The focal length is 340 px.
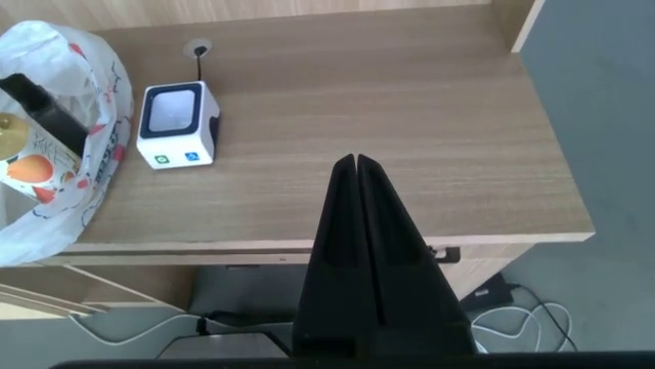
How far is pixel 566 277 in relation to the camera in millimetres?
1073

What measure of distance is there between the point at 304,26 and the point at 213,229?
44.3 cm

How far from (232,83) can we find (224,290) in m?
0.76

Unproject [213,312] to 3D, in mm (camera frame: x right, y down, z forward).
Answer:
(-361, 410, 1056)

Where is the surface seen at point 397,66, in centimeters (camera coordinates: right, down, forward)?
(12.3, -20.3, 57.8)

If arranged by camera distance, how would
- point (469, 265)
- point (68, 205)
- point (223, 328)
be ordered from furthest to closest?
point (223, 328), point (469, 265), point (68, 205)

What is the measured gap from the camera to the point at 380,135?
0.50m

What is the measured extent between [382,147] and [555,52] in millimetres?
1694

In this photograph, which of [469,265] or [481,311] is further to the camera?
[481,311]

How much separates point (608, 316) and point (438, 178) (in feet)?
3.22

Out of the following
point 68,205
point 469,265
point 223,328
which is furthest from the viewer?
point 223,328

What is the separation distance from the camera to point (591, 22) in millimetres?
1776

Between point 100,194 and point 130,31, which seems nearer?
point 100,194

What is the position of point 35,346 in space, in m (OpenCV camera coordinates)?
(-0.916, 0.514, 1.036)

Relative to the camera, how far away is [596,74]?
1.57 metres

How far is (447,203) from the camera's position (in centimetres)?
43.6

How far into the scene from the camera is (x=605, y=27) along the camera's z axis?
1.75 m

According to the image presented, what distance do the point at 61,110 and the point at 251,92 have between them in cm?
26.8

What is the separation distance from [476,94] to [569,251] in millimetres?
907

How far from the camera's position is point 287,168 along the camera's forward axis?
18.85 inches

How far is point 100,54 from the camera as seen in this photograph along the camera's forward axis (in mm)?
513

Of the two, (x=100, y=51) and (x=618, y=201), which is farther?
(x=618, y=201)

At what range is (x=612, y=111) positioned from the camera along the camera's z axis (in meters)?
1.45
